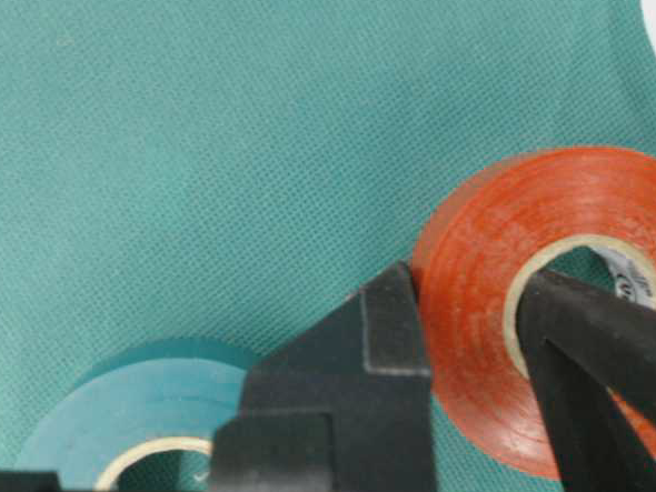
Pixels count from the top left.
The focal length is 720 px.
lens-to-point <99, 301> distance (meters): 0.165
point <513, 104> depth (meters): 0.171
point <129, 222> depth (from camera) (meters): 0.164
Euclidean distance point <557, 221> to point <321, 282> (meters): 0.055
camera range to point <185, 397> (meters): 0.152
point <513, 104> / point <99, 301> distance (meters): 0.107
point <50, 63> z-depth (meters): 0.158
